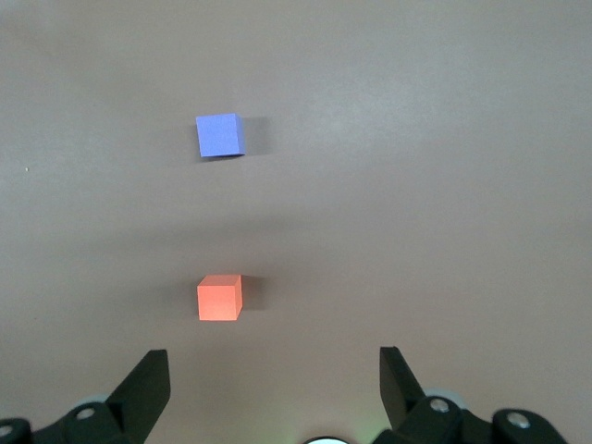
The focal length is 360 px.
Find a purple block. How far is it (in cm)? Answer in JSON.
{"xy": [221, 134], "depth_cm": 53.4}
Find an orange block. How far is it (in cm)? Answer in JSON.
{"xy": [219, 297], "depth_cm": 58.3}
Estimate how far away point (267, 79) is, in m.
0.573
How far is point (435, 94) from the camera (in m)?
0.571
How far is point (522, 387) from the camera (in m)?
0.661
